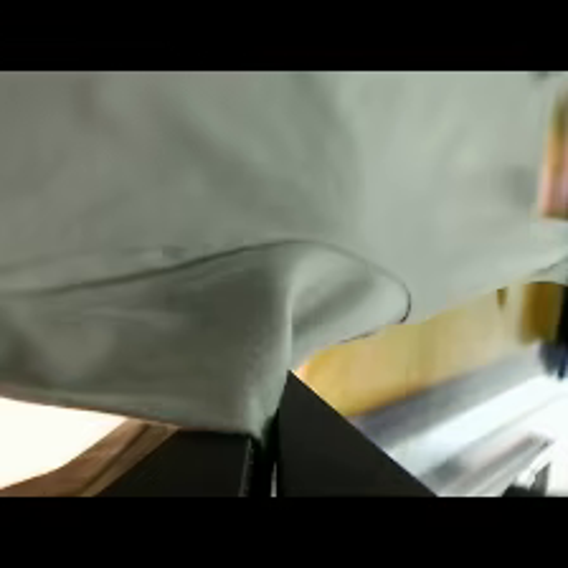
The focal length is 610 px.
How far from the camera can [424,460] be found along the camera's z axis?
0.57m

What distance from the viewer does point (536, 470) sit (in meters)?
0.77

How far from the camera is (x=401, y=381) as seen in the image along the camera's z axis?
0.53 metres

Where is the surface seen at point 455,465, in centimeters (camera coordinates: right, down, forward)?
(19.2, 17.3, 61.3)

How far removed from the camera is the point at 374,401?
506 mm

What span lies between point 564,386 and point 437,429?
31.7 centimetres

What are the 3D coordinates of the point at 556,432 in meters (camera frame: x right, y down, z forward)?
(0.387, 0.184, 0.808)

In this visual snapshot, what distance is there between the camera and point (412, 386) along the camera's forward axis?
544 millimetres

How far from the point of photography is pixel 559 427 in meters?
0.81

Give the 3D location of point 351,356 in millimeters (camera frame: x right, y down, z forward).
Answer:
(66, 48, 468)

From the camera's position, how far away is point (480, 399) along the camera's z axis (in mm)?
642

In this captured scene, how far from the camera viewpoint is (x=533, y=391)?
734 millimetres

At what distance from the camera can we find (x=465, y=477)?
2.081 ft
